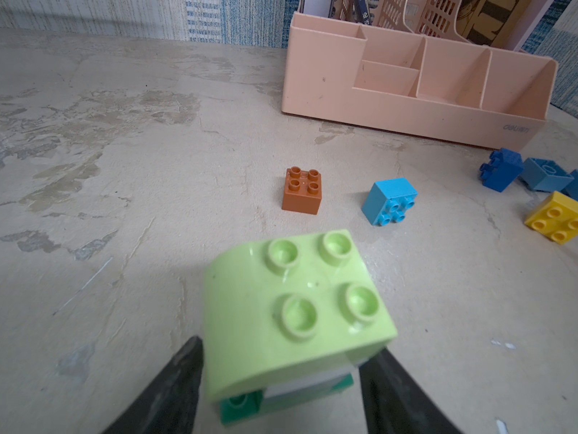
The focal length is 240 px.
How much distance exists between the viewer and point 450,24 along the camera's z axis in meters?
0.368

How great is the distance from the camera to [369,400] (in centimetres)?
9.1

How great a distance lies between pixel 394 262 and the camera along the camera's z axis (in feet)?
0.596

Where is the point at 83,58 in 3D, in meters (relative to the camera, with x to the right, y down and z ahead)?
(-0.297, -0.215, 0.341)

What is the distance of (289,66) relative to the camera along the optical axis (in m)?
0.259

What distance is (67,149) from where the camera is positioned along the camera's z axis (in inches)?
8.48

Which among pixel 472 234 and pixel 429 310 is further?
pixel 472 234

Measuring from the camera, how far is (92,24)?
41.8cm

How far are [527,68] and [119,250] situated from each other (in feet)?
1.544

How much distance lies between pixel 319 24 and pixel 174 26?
339 millimetres

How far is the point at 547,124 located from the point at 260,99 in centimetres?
46.2

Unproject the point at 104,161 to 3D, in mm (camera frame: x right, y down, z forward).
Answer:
(-163, -46, 211)

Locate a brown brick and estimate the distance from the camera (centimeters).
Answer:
(302, 190), 19.3 centimeters

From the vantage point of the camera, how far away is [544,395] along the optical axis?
0.455 ft

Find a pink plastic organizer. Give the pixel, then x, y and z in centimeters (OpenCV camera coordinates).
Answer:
(400, 112), at (13.2, -11.6, 28.5)

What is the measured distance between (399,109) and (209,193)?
0.769 feet

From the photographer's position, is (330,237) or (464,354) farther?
(464,354)

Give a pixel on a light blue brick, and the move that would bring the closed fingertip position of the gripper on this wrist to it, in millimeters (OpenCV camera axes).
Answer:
(389,200), offset (78, -60, 90)

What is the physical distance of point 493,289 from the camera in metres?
0.179

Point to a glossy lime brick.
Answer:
[288, 301]
